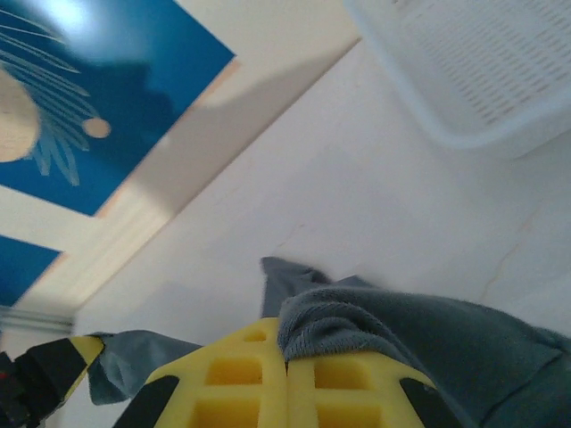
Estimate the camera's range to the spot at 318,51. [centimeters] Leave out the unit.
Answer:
53.1
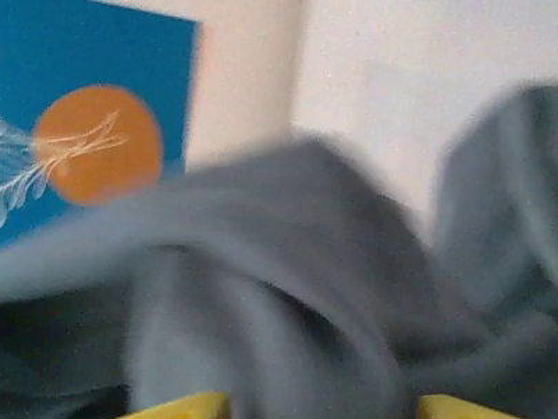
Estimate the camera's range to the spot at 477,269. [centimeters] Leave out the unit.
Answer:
28.7
